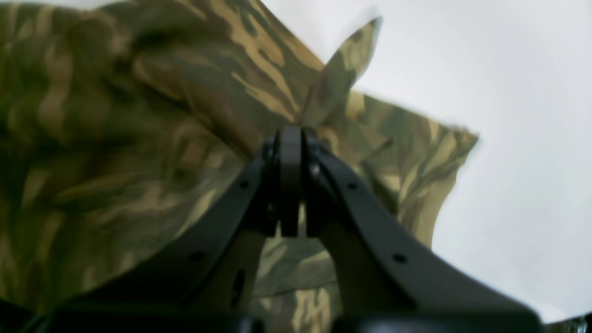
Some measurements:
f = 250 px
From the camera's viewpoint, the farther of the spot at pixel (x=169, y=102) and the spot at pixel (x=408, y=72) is the spot at pixel (x=408, y=72).
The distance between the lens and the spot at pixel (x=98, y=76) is 16 cm.
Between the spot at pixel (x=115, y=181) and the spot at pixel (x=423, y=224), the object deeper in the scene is the spot at pixel (x=423, y=224).
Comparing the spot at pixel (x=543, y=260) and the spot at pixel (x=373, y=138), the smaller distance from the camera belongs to the spot at pixel (x=373, y=138).
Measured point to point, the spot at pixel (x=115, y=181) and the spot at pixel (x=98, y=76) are 7 cm apart.
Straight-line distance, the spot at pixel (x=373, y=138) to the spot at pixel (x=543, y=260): 24 cm.
